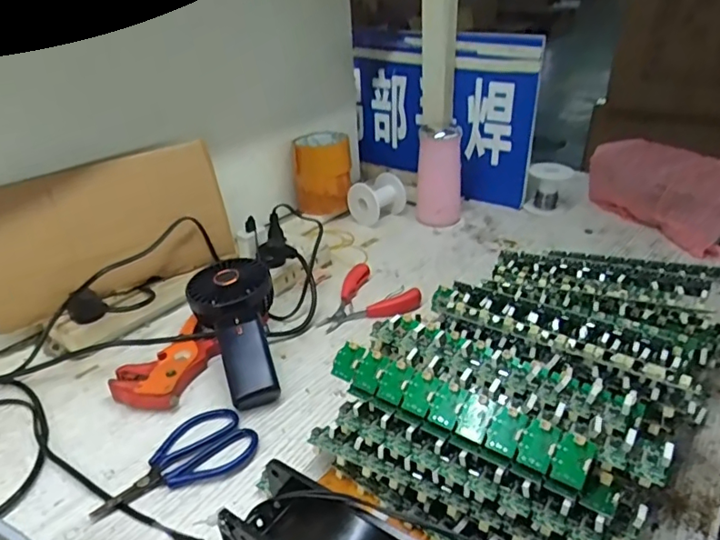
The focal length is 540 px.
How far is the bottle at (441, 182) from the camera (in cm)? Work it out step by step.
Opposite edges: (439, 129), (438, 227)
Real size: about 14.4 cm
Size in the image = sqrt((439 - 438)^2 + (227 - 129)^2) = 98 px
Depth = focal length * real size / size in the image = 540 * 14.4 / 98 = 79.3 cm
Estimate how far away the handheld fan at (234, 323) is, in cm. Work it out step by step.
Opposite edges: (217, 262), (278, 398)
Real size: about 15.0 cm
Size in the image = sqrt((278 - 217)^2 + (398 - 262)^2) = 149 px
Depth = focal length * real size / size in the image = 540 * 15.0 / 149 = 54.4 cm
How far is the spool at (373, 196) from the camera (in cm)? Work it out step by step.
Opposite edges: (349, 211), (404, 186)
Real size: about 9.1 cm
Size in the image = sqrt((404 - 349)^2 + (211 - 186)^2) = 60 px
Depth = focal length * real size / size in the image = 540 * 9.1 / 60 = 81.9 cm
